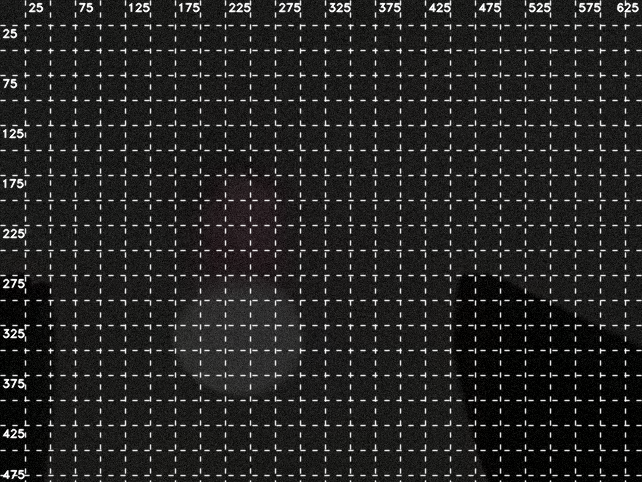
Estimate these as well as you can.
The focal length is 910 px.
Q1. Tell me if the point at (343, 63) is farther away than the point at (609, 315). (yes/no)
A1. No.

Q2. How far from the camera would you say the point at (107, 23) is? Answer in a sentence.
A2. That's 0.219 m.

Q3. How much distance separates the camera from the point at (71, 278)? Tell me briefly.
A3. 0.256 m or so.

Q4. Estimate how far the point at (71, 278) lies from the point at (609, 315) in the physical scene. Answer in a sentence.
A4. I'd say 0.148 m.

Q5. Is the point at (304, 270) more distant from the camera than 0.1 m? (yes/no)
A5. Yes.

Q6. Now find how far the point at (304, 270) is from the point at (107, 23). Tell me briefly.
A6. Straight line: 0.085 m.

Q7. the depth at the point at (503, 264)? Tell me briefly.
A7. Roughly 0.256 m from the viewpoint.

